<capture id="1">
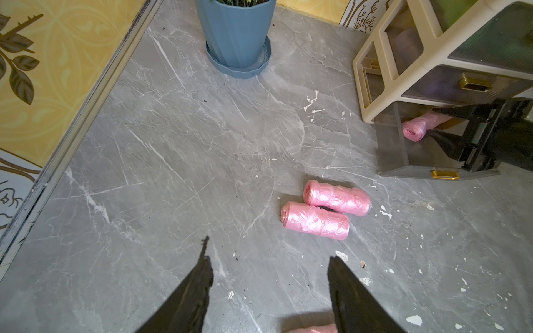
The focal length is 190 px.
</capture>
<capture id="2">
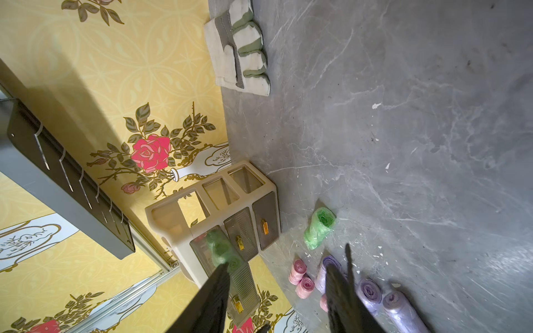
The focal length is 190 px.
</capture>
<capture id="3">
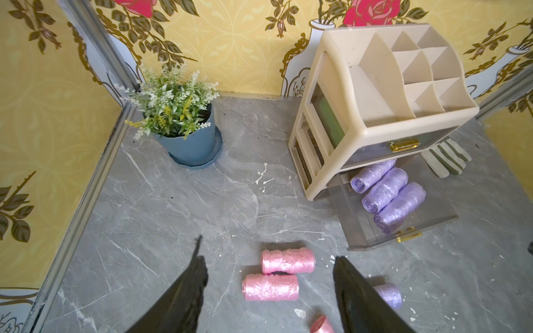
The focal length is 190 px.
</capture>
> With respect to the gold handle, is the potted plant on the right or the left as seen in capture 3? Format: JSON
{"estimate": "left"}
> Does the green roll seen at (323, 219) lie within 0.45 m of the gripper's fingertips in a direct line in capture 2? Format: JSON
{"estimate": true}
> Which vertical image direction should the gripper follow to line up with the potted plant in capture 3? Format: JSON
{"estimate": "up"}
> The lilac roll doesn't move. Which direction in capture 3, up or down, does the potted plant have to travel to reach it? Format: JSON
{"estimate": "down"}
